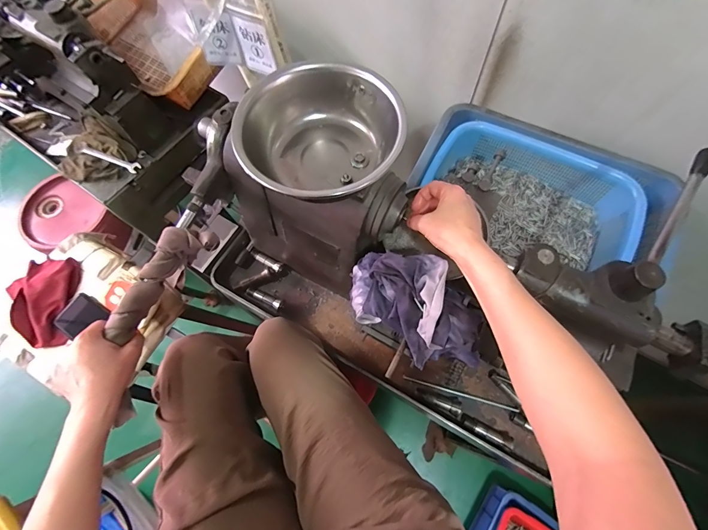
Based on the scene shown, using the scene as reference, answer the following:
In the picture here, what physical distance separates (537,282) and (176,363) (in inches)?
18.13

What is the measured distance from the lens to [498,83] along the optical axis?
689 mm

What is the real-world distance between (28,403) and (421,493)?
5.001 feet

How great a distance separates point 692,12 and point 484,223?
395 mm

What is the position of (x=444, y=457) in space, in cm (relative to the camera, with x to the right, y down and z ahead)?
(30.0, 63.9, 112.8)

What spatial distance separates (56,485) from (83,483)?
20 mm

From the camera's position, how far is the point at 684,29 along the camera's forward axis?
47.9 centimetres

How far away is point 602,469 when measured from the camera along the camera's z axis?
8.18 inches

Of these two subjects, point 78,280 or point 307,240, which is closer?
point 307,240

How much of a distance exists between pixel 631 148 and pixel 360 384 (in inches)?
29.40

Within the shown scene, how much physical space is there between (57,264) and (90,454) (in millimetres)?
516

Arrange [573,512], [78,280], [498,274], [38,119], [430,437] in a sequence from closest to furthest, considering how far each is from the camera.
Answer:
[573,512] < [498,274] < [78,280] < [38,119] < [430,437]

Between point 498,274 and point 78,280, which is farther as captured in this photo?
point 78,280

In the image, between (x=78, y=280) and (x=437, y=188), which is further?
(x=78, y=280)

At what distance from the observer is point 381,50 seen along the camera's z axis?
78.1 cm

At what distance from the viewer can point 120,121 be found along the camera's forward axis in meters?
0.685

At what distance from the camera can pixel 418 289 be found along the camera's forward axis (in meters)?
0.387

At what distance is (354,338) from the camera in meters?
0.615

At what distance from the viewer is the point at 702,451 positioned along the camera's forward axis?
0.713 metres

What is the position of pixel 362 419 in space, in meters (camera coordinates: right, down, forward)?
(0.011, 0.199, 0.435)

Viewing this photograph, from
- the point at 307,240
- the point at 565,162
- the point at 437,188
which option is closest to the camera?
the point at 437,188

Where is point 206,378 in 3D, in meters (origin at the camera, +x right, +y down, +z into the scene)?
(-0.194, 0.150, 0.448)

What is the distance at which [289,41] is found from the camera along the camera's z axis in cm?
83.6
